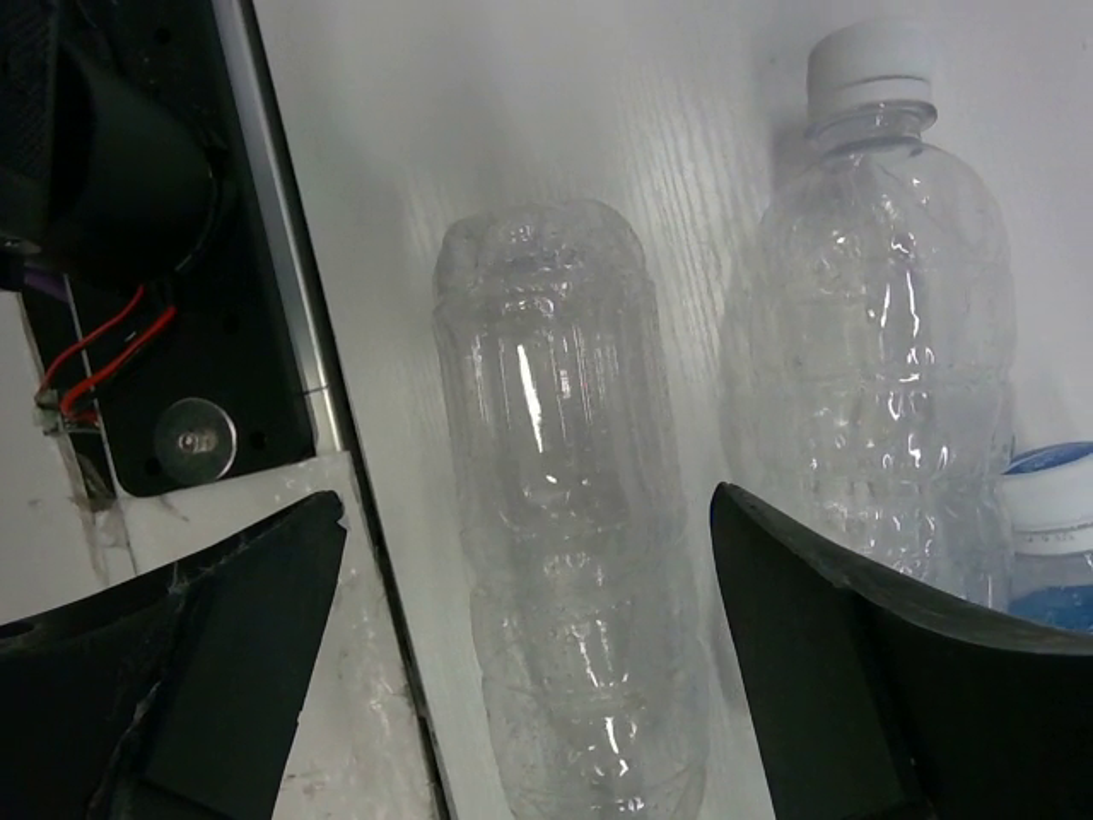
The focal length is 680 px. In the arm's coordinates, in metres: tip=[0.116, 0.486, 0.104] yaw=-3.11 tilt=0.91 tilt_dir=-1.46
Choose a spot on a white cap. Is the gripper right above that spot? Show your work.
White cap: pixel (871, 69)
Spot straight below the gripper: (558, 479)
Gap right in the picture: about 0.091 m
Gap up in the picture: about 0.113 m
Picture right, in the arm's axes = (cos(yaw), sin(yaw)) = (cos(-3.11), sin(-3.11)) = (-1.000, -0.032)
Picture up, in the arm's axes = (-sin(yaw), cos(yaw)) = (0.032, -1.000)
Move = gap right * picture right + gap up * picture up = 0.091 * (-1.000, -0.032) + 0.113 * (0.032, -1.000) = (-0.087, -0.116) m
New position = tip + move = (0.116, 0.486) + (-0.087, -0.116) = (0.029, 0.370) m
Length of the move = sqrt((-0.087)^2 + (-0.116)^2) = 0.145 m
Lined up (within 0.02 m)? 0.145 >= 0.02, so no
